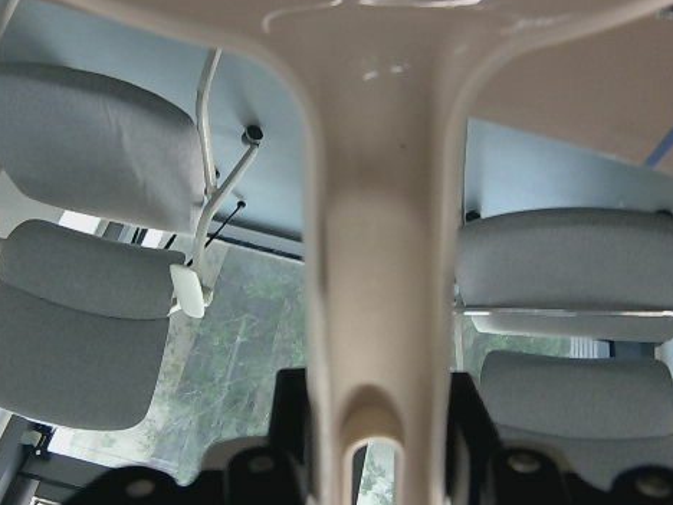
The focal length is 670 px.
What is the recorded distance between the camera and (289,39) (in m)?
0.13

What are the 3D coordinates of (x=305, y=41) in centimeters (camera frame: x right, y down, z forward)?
(-0.6, -4.3, 13.4)

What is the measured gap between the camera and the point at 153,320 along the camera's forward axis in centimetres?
154.9

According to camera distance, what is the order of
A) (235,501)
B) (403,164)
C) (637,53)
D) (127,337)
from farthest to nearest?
(127,337) → (637,53) → (403,164) → (235,501)

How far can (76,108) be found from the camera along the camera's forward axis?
1.29m

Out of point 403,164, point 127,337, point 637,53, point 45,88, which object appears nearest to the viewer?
point 403,164

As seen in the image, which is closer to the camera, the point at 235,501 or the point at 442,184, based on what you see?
the point at 235,501

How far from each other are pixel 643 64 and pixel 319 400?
0.47 m

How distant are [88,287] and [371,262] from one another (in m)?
1.50

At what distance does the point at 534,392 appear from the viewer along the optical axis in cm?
140.2

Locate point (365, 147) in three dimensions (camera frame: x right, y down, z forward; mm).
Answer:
(6, -21, 132)

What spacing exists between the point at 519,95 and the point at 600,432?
1045 millimetres

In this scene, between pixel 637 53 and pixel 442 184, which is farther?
pixel 637 53

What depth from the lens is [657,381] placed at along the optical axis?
1423mm

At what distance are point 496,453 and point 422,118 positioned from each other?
6.5 centimetres

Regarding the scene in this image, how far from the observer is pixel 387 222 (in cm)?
13.3

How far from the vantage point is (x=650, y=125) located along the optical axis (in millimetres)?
544

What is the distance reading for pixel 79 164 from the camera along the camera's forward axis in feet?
4.64

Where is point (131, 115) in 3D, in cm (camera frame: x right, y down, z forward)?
(-40.4, -27.0, 129.8)

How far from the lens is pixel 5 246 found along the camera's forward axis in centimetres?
153.2

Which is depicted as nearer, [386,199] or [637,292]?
[386,199]

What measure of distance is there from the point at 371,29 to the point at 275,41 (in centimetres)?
2.0

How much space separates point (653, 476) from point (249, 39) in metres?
0.11
